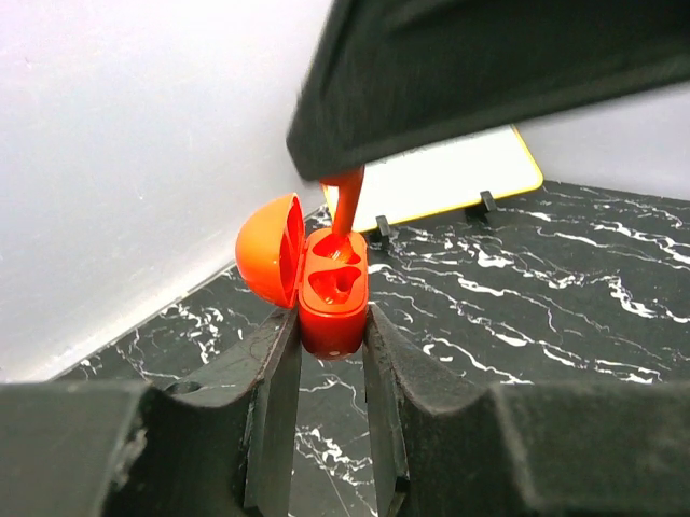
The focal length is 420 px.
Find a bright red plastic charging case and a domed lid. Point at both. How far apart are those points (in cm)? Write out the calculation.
Bright red plastic charging case: at (317, 274), depth ~ 12.5 cm
Domed lid: at (270, 245), depth ~ 11.6 cm
Offset in the image plane ~ 1.5 cm
Depth offset = 12.5 - 11.6 = 0.9 cm
Distance = sqrt(offset in the image plane**2 + depth offset**2) = sqrt(1.5**2 + 0.9**2) = 1.7 cm
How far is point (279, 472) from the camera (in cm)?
9.6
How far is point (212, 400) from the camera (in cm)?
6.5
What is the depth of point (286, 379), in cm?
10.6
